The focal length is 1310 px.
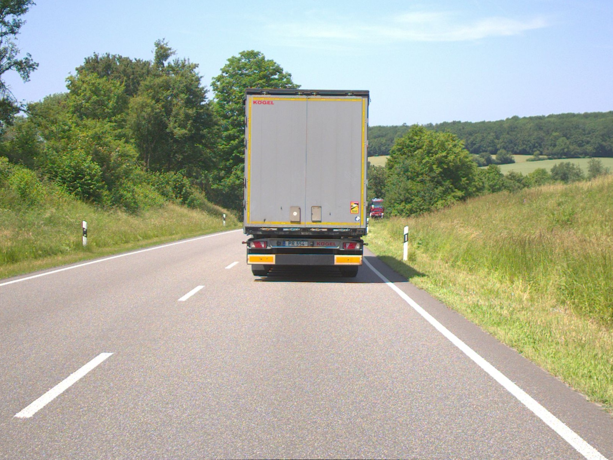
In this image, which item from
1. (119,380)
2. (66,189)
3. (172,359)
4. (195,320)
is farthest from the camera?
(66,189)

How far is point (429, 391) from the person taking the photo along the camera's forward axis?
36.5 feet

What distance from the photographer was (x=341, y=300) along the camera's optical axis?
861 inches

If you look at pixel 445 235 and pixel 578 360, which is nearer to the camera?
pixel 578 360

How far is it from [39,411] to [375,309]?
10.7 m

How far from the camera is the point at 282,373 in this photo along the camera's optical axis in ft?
39.8

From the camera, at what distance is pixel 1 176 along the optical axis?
52.6 meters

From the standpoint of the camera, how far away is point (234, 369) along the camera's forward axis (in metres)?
12.5

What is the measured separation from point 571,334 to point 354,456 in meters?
8.44

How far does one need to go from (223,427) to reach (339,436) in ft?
2.69

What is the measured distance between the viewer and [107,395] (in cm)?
1063

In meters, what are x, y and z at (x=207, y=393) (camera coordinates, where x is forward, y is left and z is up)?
(10.72, 0.81, -1.33)

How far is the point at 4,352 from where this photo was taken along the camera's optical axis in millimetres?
13565

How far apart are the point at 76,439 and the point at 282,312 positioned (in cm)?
1060

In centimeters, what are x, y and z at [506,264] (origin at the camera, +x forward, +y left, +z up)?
(2893, -440, -75)

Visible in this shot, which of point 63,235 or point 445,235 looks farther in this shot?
point 445,235

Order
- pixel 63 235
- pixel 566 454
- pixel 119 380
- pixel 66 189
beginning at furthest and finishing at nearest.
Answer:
pixel 66 189, pixel 63 235, pixel 119 380, pixel 566 454

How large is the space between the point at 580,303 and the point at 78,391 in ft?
36.5

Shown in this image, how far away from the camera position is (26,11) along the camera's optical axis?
7112cm

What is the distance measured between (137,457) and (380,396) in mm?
3222

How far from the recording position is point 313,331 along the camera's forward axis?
53.6 feet

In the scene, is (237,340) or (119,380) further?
(237,340)

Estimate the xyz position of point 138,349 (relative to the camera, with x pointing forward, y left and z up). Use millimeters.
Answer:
(14038, 1793, -1273)
